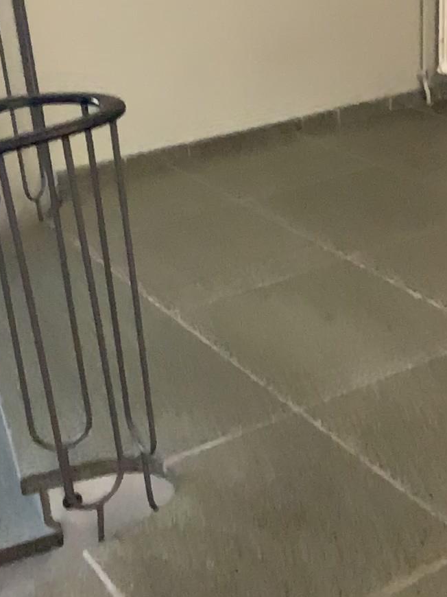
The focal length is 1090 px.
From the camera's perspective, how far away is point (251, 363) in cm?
305

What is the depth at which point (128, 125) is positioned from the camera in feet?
15.3

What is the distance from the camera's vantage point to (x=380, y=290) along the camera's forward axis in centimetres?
339

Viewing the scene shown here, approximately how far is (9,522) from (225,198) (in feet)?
6.18

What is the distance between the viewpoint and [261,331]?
321cm

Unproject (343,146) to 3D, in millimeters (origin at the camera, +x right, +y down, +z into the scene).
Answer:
(530, -665, 4753)

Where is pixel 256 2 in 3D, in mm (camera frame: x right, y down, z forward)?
(146, -1295, 4760)

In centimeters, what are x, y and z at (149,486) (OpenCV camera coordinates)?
(-18, 45, 263)

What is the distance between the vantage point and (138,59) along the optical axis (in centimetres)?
456

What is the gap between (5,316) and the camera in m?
2.31

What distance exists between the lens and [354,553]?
2.28 m

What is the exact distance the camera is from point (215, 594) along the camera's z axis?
221cm

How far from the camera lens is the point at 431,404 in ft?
9.08
